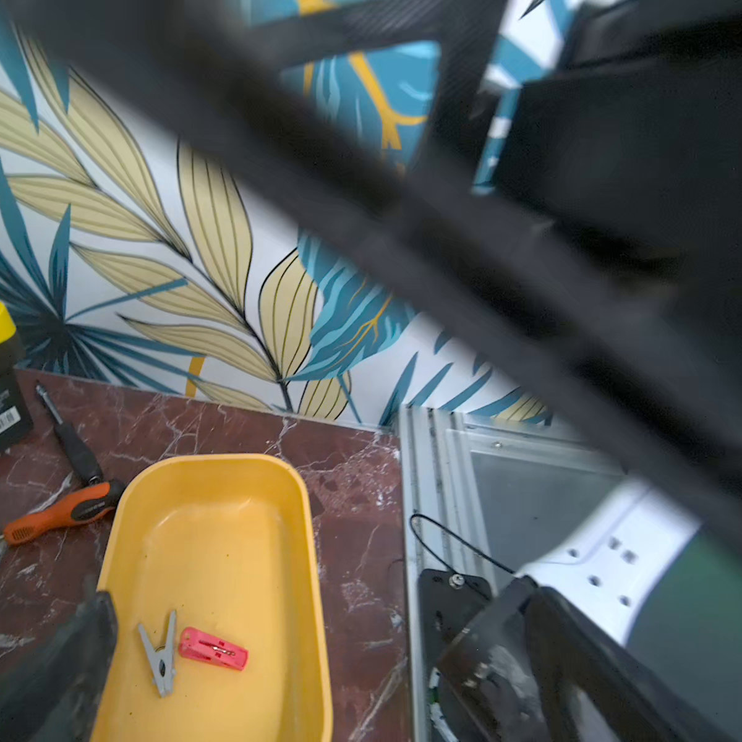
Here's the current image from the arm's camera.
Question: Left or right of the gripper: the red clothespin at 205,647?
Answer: left

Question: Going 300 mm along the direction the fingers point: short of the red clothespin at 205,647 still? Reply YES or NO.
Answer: NO

